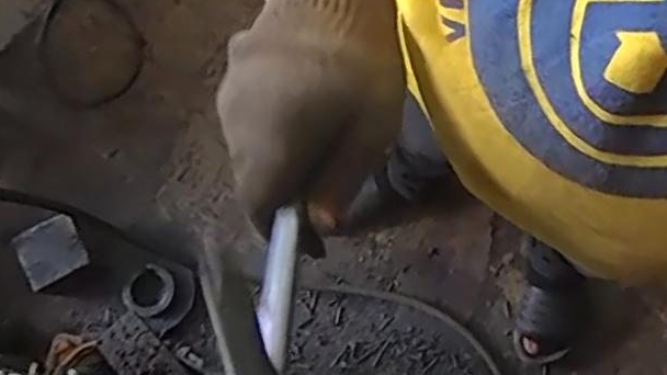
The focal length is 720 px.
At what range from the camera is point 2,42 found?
130.7 cm

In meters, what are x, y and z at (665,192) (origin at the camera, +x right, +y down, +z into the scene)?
(0.121, 0.002, 0.255)

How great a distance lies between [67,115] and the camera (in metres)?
1.344

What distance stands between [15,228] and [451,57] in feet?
3.982

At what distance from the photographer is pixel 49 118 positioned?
52.86 inches

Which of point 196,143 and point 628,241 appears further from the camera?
point 196,143

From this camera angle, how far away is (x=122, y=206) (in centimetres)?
127.4

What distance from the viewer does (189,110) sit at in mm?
1324

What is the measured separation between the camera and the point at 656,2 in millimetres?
201

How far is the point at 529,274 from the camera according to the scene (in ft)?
3.824

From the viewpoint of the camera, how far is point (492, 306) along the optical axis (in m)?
1.205

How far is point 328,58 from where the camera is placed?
317 mm

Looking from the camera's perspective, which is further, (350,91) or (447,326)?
(447,326)

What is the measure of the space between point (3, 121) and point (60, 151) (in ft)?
0.409

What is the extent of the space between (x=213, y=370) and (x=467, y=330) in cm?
42.4

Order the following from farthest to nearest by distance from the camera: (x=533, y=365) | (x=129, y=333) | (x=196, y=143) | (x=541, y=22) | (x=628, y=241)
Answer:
(x=196, y=143) > (x=533, y=365) > (x=129, y=333) > (x=628, y=241) > (x=541, y=22)

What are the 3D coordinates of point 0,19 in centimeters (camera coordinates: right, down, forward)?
(-57.0, -28.9, 127.2)

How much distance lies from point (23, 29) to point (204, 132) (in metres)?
0.390

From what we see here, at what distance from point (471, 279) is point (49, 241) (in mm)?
689

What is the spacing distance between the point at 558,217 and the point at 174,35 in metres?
1.159

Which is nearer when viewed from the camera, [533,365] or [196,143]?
[533,365]

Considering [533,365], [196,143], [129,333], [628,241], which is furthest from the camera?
[196,143]

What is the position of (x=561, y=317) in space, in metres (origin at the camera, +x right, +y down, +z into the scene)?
(0.372, 0.213, 1.160)
